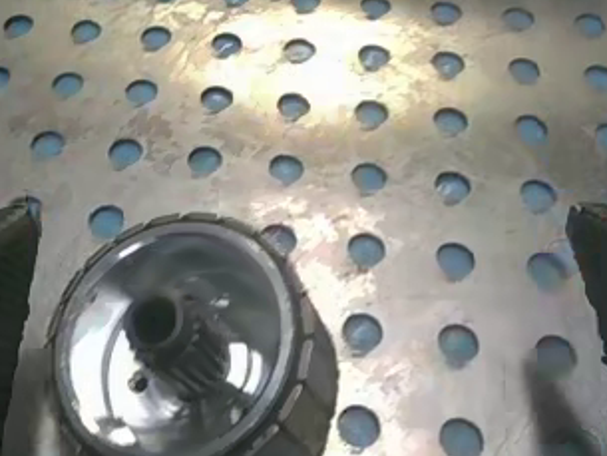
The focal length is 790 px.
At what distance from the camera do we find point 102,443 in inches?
4.10

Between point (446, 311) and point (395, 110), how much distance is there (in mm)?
44

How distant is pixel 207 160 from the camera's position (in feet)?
0.490

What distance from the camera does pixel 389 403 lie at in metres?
0.125

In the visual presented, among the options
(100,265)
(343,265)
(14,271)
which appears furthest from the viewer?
(343,265)

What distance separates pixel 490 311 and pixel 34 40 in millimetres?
108

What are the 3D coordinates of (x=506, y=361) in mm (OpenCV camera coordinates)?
(32, 21, 131)

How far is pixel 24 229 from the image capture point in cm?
9.3

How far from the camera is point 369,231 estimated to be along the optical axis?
0.142m

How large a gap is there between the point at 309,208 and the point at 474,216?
1.17 inches

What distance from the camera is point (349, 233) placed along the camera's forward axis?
0.465 ft

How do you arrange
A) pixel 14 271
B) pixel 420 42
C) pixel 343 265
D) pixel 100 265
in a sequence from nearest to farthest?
pixel 14 271 → pixel 100 265 → pixel 343 265 → pixel 420 42

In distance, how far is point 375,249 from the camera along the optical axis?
14.0cm

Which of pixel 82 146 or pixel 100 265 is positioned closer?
pixel 100 265

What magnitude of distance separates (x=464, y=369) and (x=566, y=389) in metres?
0.016

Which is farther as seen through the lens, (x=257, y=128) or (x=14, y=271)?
(x=257, y=128)

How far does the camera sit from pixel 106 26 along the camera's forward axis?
0.166m

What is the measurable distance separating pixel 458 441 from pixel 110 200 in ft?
0.237

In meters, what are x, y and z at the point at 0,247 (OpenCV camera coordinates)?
(-0.035, 0.002, 0.087)

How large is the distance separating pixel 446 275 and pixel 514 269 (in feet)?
0.039

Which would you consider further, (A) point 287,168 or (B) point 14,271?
(A) point 287,168

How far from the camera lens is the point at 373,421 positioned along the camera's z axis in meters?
0.124

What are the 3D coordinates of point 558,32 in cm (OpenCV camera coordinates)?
(5.5, -4.2, 17.2)
